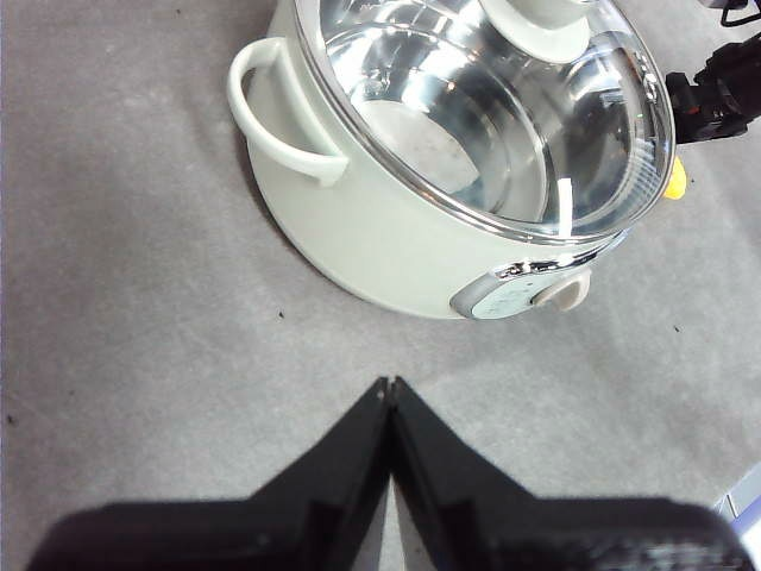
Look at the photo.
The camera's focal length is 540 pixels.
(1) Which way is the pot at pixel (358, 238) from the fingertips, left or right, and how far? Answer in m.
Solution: left 0.017
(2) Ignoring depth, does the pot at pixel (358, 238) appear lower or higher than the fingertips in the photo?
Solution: higher
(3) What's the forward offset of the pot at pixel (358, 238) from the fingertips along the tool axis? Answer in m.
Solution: 0.166
